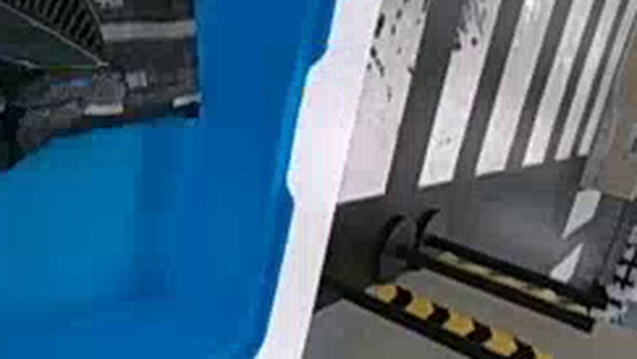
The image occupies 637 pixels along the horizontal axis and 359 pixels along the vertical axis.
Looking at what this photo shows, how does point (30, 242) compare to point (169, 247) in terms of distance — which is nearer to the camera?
point (30, 242)

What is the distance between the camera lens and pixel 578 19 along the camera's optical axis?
3955 mm

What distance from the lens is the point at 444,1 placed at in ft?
7.531

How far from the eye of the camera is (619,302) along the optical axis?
10168 mm

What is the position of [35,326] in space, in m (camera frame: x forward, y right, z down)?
(0.310, -0.159, 0.083)

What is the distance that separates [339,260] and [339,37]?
5.955 ft

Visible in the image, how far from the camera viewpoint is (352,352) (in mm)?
2554

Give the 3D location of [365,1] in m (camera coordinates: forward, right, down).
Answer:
(0.492, 0.040, -0.149)

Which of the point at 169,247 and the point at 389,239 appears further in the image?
the point at 389,239

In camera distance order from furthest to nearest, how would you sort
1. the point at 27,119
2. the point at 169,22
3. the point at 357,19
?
1. the point at 357,19
2. the point at 169,22
3. the point at 27,119

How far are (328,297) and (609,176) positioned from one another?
5318 millimetres

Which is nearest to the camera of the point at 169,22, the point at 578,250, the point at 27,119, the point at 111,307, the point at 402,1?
the point at 27,119

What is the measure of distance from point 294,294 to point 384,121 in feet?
5.597

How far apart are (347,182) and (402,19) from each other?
609 mm

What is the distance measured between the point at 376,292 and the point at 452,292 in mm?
367

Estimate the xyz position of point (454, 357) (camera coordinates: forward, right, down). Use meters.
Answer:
(2.402, 0.590, 0.775)

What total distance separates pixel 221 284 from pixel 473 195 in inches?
122.89

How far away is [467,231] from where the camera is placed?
3.455m

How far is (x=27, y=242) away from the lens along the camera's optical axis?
0.293 meters

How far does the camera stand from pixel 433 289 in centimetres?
263.2

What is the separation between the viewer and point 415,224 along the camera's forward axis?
2.742 m

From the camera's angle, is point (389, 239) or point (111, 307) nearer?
point (111, 307)

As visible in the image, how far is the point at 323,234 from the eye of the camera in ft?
1.785
